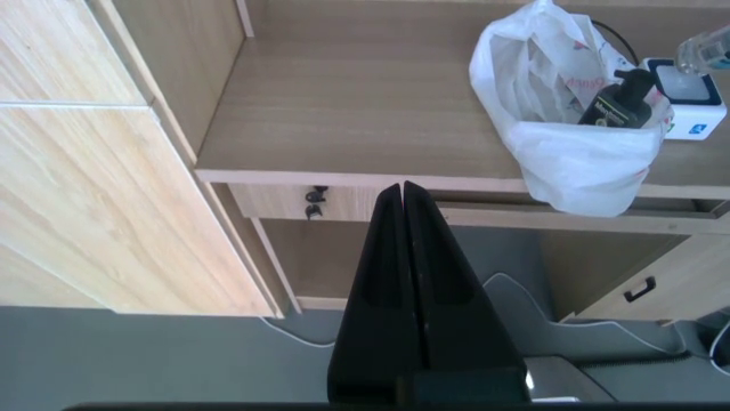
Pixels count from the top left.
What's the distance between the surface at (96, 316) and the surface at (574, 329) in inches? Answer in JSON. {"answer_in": 58.2}
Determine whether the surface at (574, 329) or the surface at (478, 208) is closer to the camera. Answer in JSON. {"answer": "surface at (478, 208)"}
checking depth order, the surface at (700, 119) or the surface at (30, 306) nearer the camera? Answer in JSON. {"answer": "surface at (700, 119)"}
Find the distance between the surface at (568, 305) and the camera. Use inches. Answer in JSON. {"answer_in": 43.0}
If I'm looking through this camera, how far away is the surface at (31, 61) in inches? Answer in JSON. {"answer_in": 16.6}
